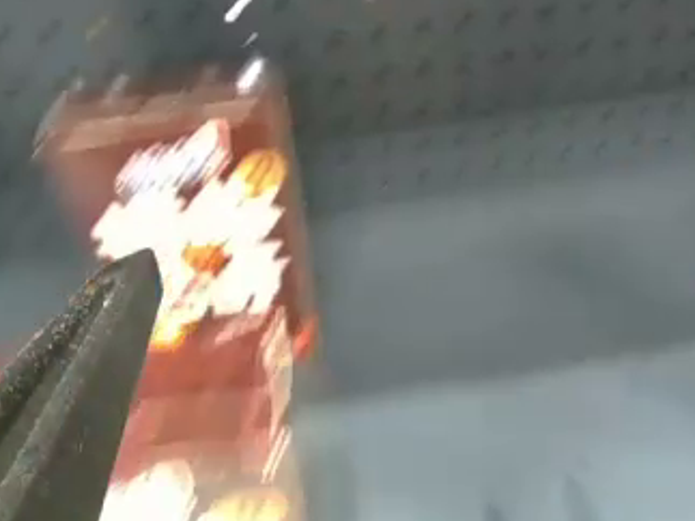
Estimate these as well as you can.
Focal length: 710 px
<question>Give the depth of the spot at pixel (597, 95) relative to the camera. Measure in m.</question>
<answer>About 0.448 m</answer>
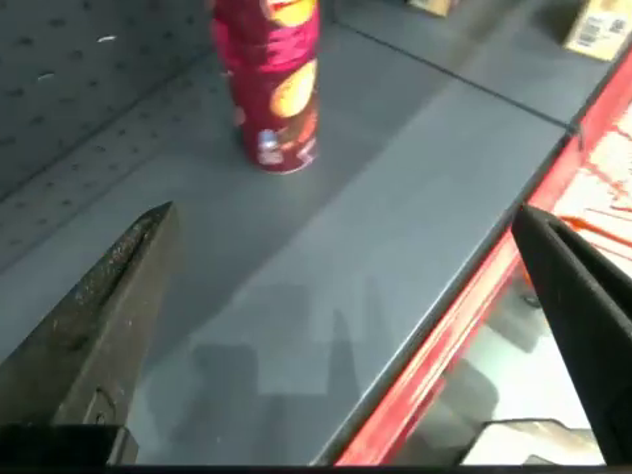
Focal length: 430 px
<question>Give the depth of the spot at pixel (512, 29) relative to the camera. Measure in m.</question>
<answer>About 0.475 m</answer>
